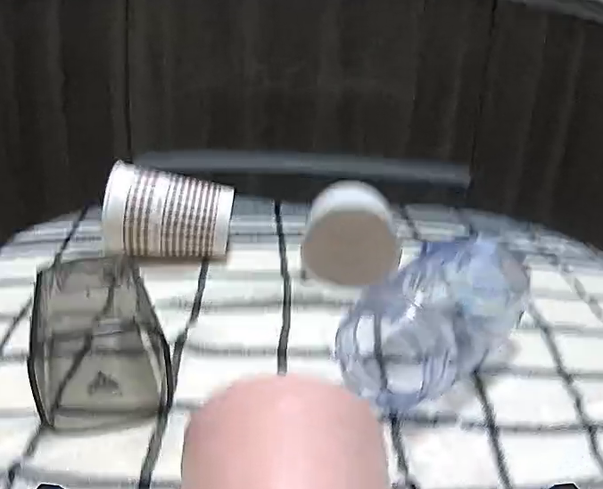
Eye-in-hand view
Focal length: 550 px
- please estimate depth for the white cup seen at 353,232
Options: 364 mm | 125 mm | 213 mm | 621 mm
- 364 mm
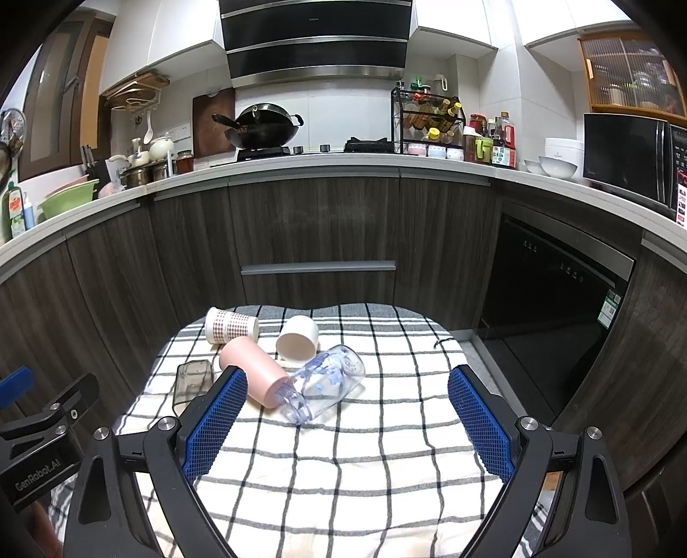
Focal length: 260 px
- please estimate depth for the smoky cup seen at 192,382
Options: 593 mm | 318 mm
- 318 mm
